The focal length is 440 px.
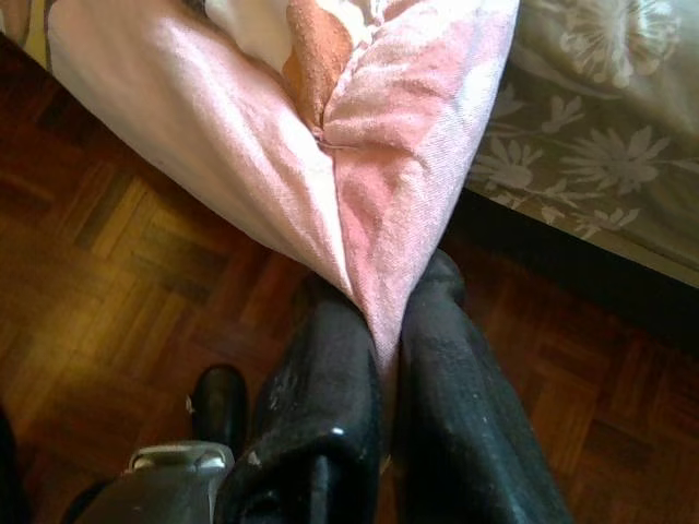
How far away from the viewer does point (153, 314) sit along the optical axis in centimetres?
64.9

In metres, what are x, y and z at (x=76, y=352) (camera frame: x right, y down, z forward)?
(-0.382, 0.131, 0.629)

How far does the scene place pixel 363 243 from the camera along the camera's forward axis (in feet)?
0.249

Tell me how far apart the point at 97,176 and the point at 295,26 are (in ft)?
2.165

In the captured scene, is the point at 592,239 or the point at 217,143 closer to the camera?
the point at 217,143

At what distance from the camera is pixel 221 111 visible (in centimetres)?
9.7

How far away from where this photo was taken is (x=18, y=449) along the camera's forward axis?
60.7 centimetres

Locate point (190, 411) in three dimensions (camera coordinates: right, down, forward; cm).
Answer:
(-22.0, 21.7, 63.0)

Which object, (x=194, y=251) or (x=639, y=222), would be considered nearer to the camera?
(x=639, y=222)

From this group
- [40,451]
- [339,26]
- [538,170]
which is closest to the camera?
[339,26]

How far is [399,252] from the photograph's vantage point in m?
0.074

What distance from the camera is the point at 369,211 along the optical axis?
8.0 centimetres

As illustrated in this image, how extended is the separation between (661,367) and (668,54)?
0.718 metres

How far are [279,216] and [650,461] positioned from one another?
1.019 metres

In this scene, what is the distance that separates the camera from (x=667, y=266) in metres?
0.569

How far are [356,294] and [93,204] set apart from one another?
69.4 cm

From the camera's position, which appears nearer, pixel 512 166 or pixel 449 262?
pixel 449 262

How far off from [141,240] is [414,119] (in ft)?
2.134

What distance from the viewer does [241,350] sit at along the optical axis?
66.3 centimetres

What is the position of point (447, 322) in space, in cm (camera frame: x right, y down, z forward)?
(1.6, 1.0, 6.7)

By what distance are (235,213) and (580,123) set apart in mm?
408

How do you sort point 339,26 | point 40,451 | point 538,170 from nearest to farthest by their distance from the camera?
point 339,26 → point 538,170 → point 40,451

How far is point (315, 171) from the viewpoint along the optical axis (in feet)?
0.285
